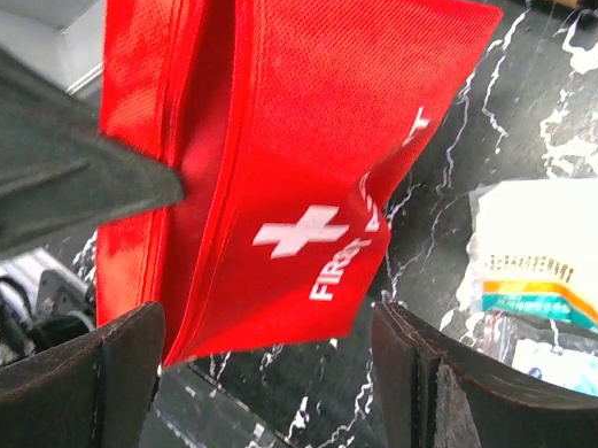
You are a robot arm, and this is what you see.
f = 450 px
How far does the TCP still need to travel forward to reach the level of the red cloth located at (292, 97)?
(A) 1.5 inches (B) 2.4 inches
A

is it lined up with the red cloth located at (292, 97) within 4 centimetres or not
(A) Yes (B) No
B

